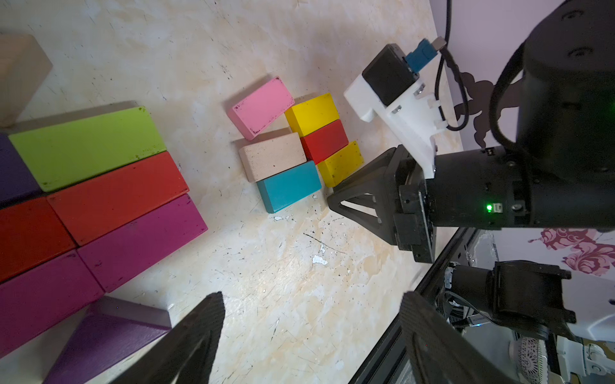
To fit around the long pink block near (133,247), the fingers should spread 2.8 centimeters.
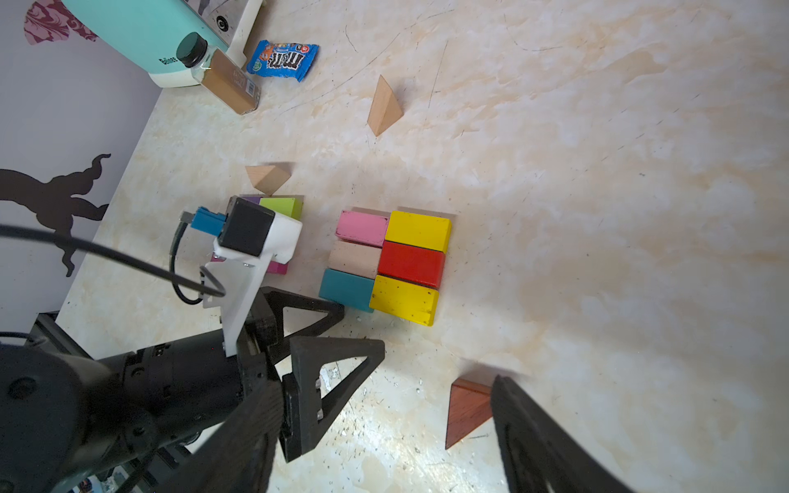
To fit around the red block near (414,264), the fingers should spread 3.2 centimeters.
